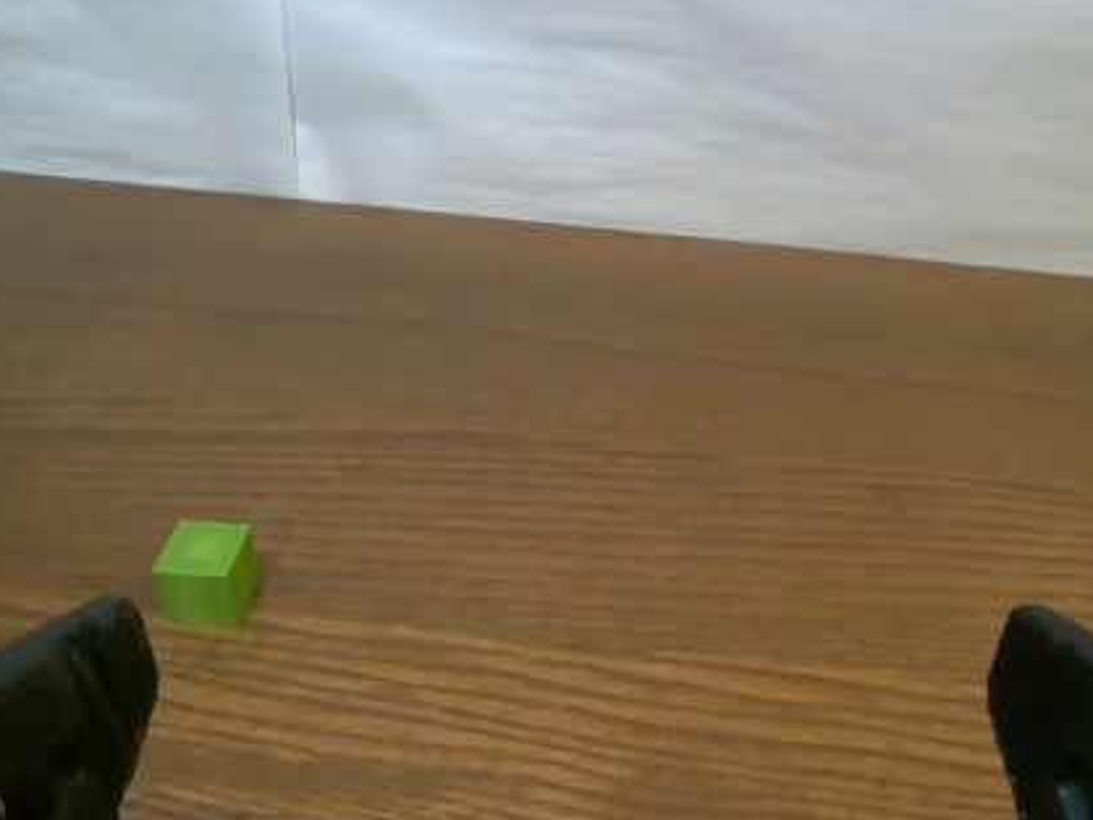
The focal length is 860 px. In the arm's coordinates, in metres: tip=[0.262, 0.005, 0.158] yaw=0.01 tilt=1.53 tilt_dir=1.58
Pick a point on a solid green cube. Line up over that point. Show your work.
Solid green cube: at (208, 569)
Going straight down, the gripper lands: below the picture
Error right in the picture ~ -0.118 m
Error up in the picture ~ 0.150 m
Picture right, in the arm's axes = (cos(yaw), sin(yaw)) = (cos(0.01), sin(0.01)) = (1.000, 0.010)
Picture up, in the arm's axes = (-sin(yaw), cos(yaw)) = (-0.010, 1.000)
Move = error right * picture right + error up * picture up = -0.118 * (1.000, 0.010) + 0.150 * (-0.010, 1.000) = (-0.119, 0.149) m
Goal = tip + move = (0.262, 0.005) + (-0.119, 0.149) = (0.143, 0.154) m
Length of the move = sqrt((-0.119)**2 + 0.149**2) = 0.191 m
Already lined up (within 0.02 m)? 0.191 >= 0.02, so no
